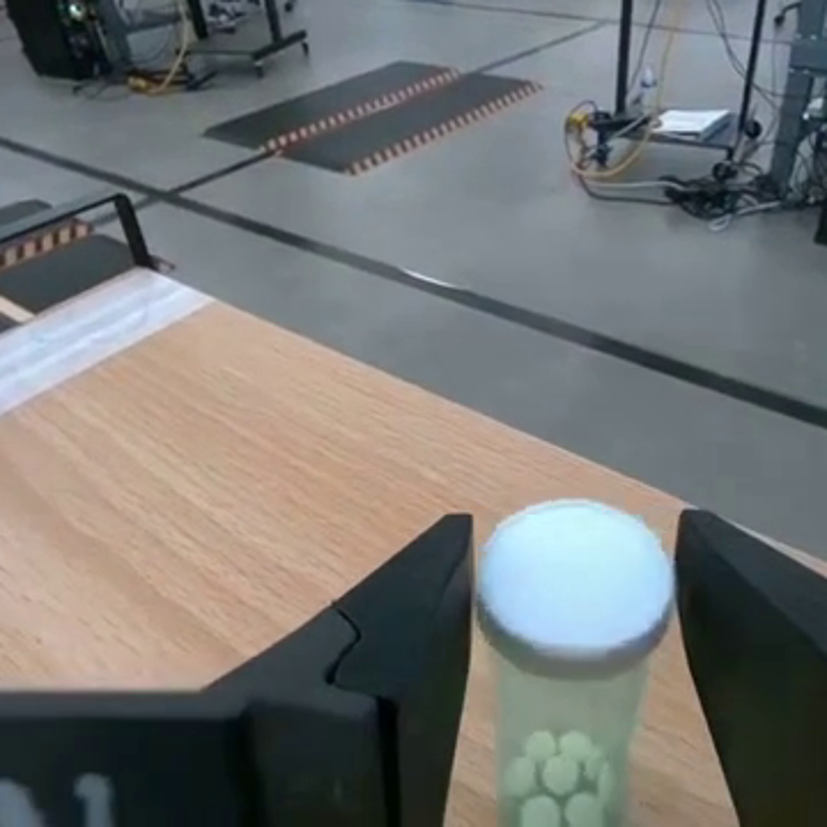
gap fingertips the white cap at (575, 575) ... 0.013 m
